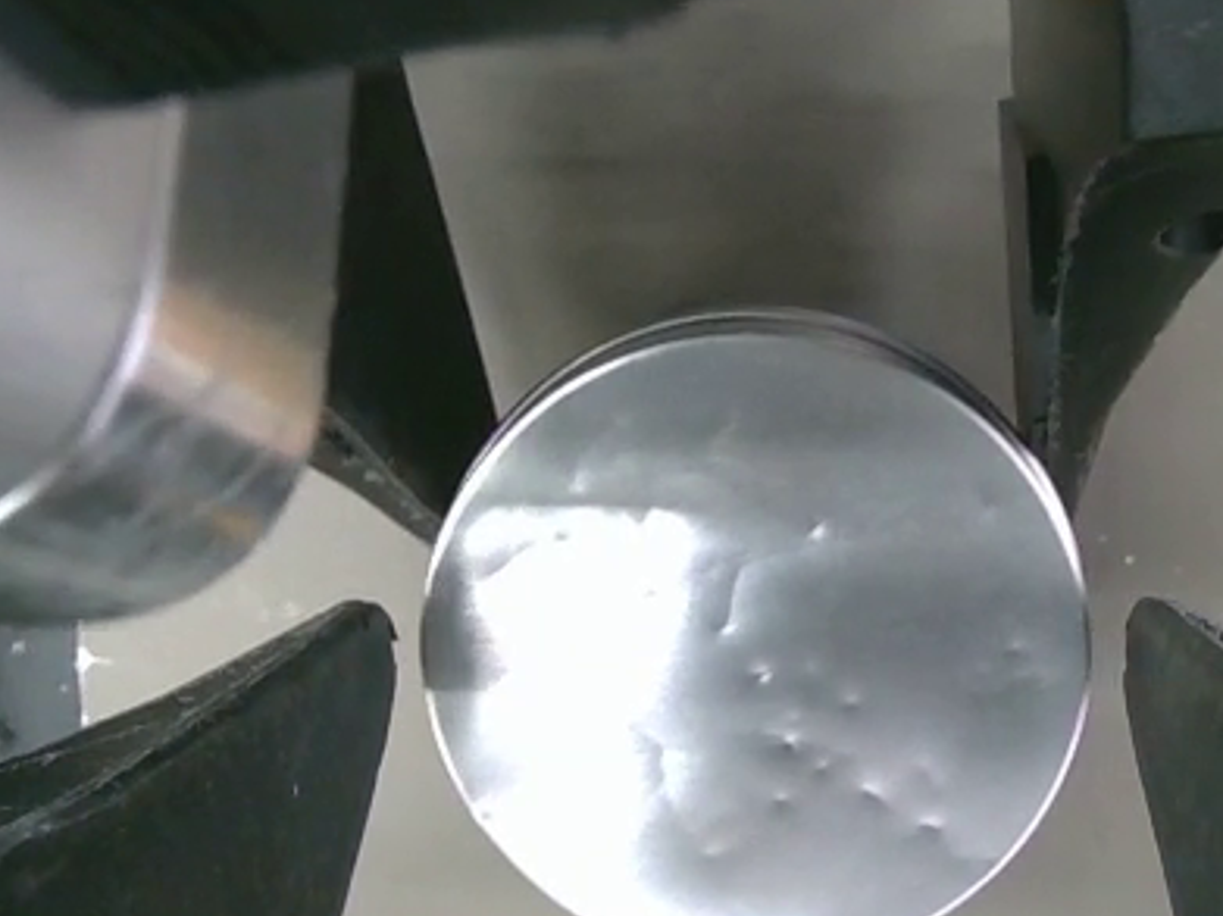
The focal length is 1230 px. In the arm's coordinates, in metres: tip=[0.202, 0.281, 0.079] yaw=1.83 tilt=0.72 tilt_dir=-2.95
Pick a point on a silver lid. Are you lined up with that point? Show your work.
Silver lid: pixel (758, 629)
Where the gripper would land if it went straight down: (757, 632)
Error right in the image ≈ -0.001 m
Error up in the image ≈ 0.001 m
Image right, in the arm's axes = (cos(yaw), sin(yaw)) = (cos(1.83), sin(1.83)) = (-0.256, 0.967)
Image up, in the arm's axes = (-sin(yaw), cos(yaw)) = (-0.967, -0.256)
Move = error right × image right + error up × image up = -0.001 × (-0.256, 0.967) + 0.001 × (-0.967, -0.256) = (-0.001, -0.001) m
Goal = tip + move = (0.202, 0.281) + (-0.001, -0.001) = (0.201, 0.280) m
Distance to move = √((-0.001)² + (-0.001)²) = 0.001 m
Lined up (within 0.02 m)? 0.001 < 0.02, so yes
